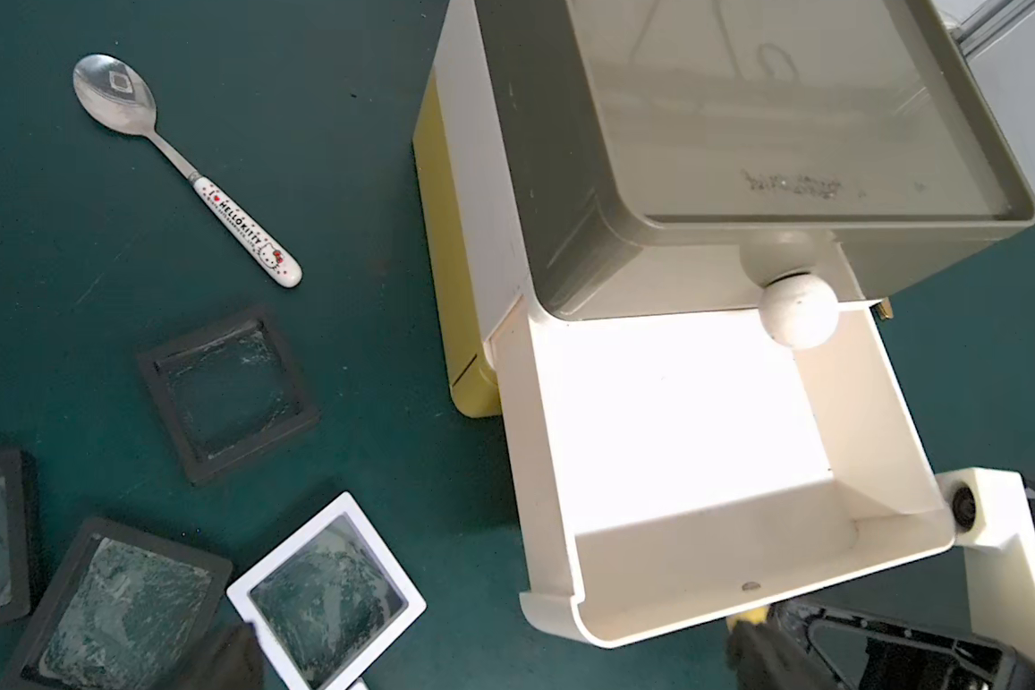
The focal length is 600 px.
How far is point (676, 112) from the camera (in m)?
0.202
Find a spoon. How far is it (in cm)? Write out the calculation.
Location: (114, 97)
Edges: (80, 60), (300, 280)
Apparent size = sqrt((300 - 80)**2 + (280 - 60)**2) = 311 px
True size ~ 17.6 cm
Depth = focal length * true size / apparent size = 600 * 17.6 / 311 = 34.0 cm
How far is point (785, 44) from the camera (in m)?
0.236
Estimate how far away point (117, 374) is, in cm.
31.1
